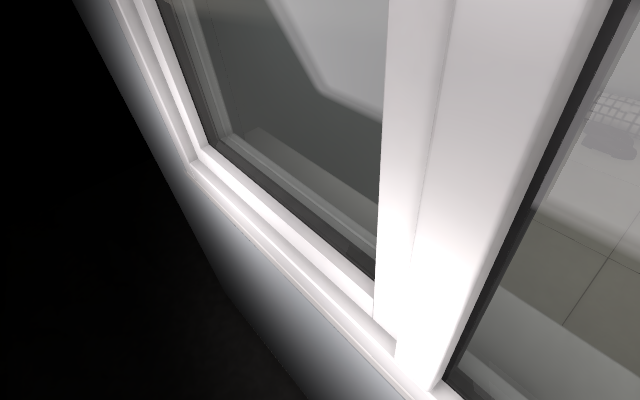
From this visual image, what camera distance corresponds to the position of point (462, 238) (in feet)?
0.688

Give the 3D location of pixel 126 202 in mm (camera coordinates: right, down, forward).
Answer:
(-1203, 16, 2161)

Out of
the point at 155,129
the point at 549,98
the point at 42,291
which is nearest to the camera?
the point at 549,98

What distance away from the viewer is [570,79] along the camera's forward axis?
13.7cm

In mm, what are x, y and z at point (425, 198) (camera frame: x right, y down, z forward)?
(66, -1, 217)

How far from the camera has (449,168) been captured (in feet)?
0.620

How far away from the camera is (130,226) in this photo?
2008 mm

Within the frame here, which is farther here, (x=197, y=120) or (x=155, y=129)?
(x=155, y=129)

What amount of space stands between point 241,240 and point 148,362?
3.534 ft

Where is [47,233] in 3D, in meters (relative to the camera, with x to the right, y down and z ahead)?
(-1.587, 0.195, 2.024)

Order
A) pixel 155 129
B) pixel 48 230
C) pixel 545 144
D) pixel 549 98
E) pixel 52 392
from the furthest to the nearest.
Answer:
pixel 48 230 > pixel 52 392 > pixel 155 129 > pixel 545 144 > pixel 549 98

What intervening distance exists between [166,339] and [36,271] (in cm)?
92.1

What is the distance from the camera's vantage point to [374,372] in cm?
48.6

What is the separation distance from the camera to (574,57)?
0.126 m

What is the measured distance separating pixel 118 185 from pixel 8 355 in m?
1.098

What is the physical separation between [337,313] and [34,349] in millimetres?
1717

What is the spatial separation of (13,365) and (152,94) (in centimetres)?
157.1

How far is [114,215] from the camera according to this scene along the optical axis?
208.6 centimetres

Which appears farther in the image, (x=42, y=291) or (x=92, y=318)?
(x=42, y=291)

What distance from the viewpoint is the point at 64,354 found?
148.9 cm

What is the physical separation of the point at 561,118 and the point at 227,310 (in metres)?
1.605

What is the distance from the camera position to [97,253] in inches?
74.10

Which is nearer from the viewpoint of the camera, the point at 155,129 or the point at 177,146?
the point at 177,146
